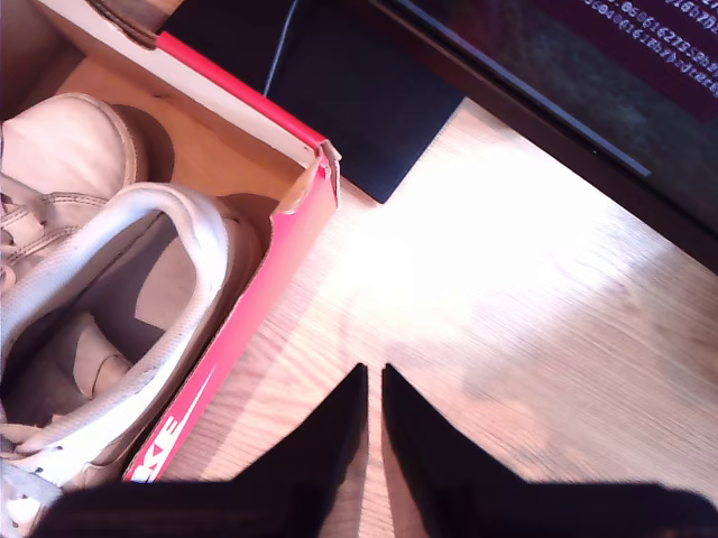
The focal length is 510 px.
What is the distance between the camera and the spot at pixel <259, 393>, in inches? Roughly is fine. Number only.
12
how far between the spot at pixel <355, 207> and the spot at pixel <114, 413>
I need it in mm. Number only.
176
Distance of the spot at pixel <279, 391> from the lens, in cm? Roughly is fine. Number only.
30
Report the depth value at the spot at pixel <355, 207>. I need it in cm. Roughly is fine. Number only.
32
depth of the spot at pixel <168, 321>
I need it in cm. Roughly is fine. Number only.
30
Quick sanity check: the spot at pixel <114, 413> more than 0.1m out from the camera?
Yes.
